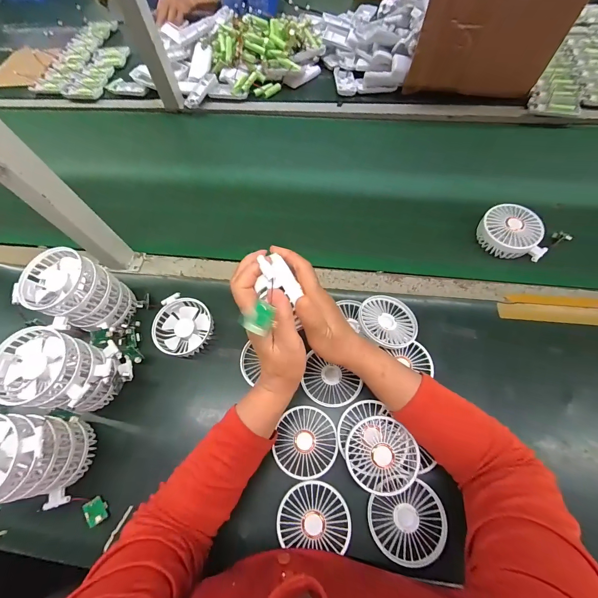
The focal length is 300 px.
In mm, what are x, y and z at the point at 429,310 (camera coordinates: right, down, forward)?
(199, 18, 465)

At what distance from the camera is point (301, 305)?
0.968ft

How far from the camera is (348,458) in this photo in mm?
380

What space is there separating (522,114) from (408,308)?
555mm

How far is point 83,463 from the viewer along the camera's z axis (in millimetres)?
408

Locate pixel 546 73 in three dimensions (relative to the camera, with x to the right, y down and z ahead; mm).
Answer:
(570, -519, 702)

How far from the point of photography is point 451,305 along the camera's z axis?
468 mm

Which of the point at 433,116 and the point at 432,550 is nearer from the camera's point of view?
the point at 432,550

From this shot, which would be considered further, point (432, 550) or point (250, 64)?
point (250, 64)

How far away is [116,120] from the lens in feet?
2.13

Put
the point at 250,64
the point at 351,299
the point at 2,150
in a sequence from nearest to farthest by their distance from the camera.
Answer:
the point at 2,150 → the point at 351,299 → the point at 250,64

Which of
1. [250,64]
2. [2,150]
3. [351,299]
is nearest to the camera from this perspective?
[2,150]

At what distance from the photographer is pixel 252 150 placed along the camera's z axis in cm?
73.6

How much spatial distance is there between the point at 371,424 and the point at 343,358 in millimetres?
118

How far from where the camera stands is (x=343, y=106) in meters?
0.71

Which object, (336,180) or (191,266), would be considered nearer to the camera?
(191,266)

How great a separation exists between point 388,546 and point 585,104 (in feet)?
3.01

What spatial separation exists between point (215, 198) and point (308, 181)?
22.8cm

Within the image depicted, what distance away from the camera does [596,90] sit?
658mm

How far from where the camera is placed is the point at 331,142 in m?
0.70

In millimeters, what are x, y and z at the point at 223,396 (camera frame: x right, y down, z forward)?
(-111, 143, 448)

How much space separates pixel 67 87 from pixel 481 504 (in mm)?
1168

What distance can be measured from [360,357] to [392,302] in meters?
0.17
